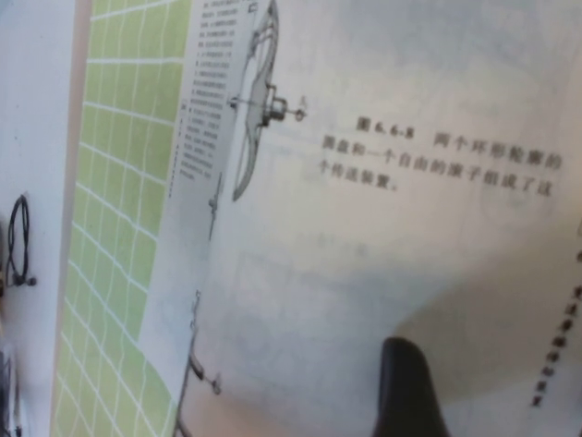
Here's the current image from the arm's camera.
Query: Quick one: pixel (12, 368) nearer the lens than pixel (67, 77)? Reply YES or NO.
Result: NO
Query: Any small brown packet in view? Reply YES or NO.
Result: NO
